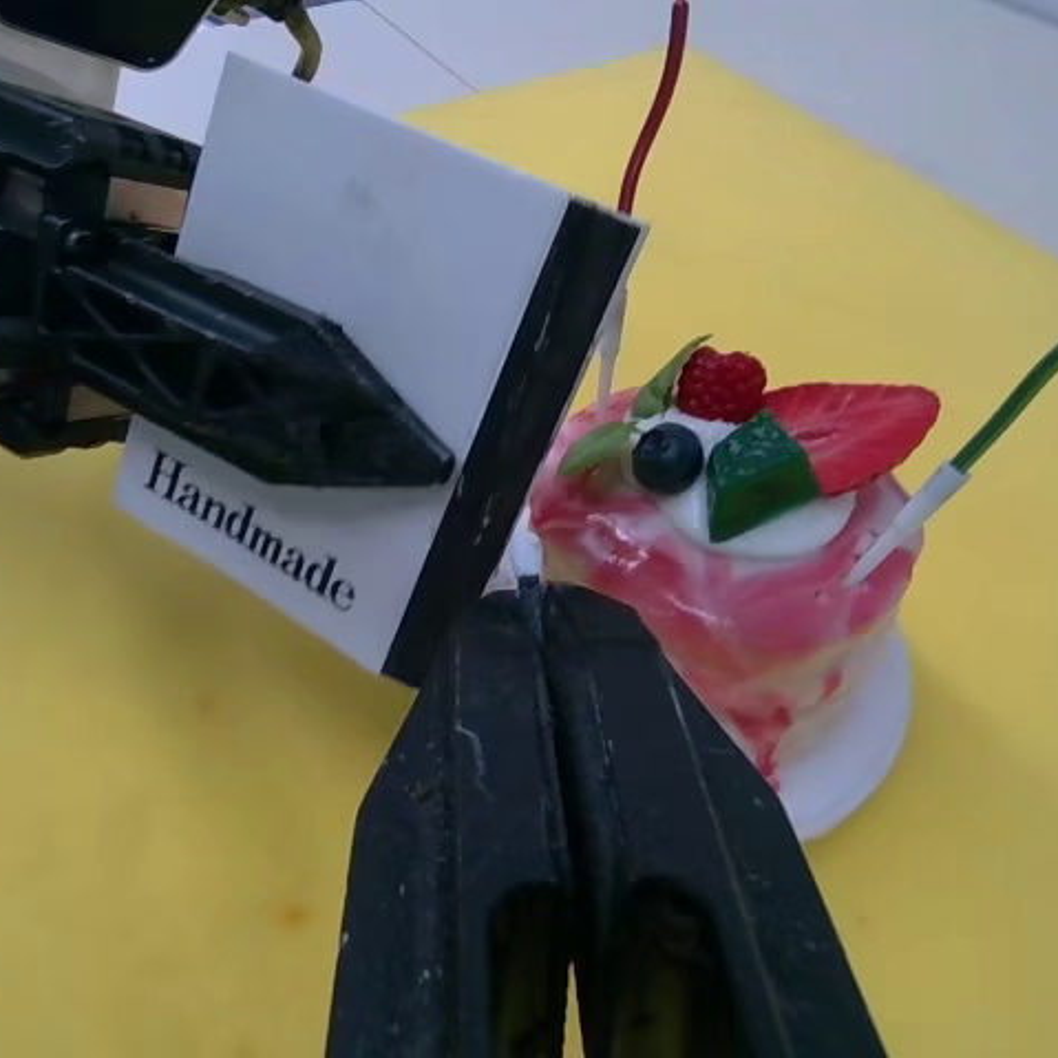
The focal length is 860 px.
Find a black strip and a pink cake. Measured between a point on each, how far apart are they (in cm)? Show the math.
Black strip: at (590, 246), depth ≈ 12.0 cm
Pink cake: at (714, 500), depth ≈ 16.8 cm
Offset across the image ≈ 4.6 cm
Depth offset = 16.8 - 12.0 = 4.8 cm
Total distance = sqrt(offset across the image^2 + depth offset^2) = sqrt(4.6^2 + 4.8^2) = 6.6 cm
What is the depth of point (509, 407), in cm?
12.8
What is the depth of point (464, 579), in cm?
13.8
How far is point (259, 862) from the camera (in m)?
0.19
